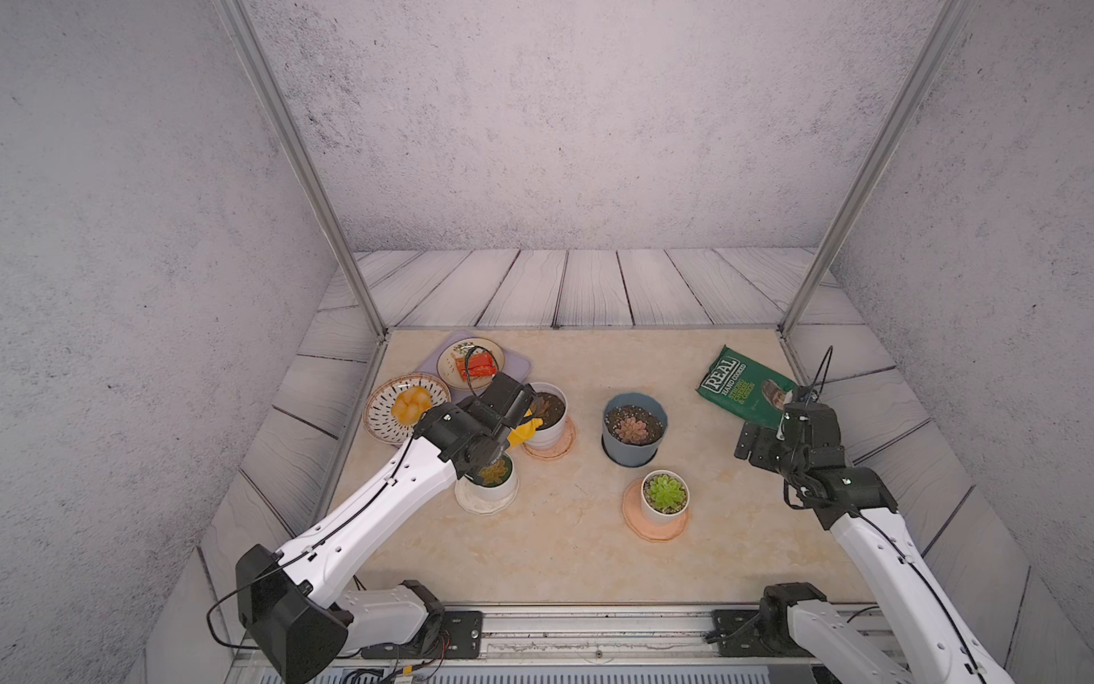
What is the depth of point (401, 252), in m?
1.081
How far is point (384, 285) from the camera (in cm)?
115.9
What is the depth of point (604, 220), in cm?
102.1
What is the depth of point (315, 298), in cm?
96.8
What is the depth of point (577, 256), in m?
1.093
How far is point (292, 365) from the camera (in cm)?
87.3
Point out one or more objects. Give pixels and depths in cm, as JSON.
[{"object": "lavender placemat", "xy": [517, 367], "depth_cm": 114.7}, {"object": "blue-grey pot pink succulent", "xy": [635, 427], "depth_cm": 89.8}, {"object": "left frame post", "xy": [314, 175], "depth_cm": 91.6}, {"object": "green chips bag", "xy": [755, 390], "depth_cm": 105.4}, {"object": "small white pot green succulent", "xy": [665, 493], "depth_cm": 79.9}]
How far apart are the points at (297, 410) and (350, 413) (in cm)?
24.5
